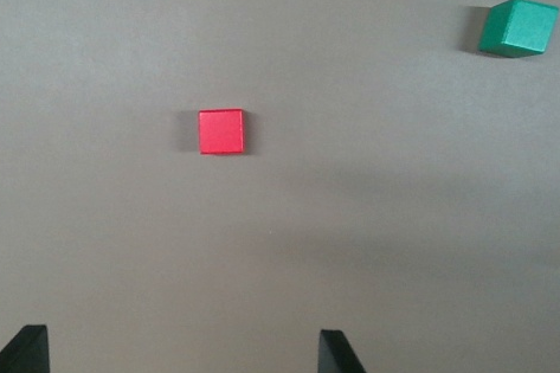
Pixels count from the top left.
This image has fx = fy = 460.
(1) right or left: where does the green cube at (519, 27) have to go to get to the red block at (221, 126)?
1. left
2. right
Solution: 1.
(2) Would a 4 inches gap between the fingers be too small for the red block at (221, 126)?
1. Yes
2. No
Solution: 2.
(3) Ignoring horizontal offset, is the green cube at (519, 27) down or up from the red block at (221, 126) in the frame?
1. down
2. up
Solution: 2.
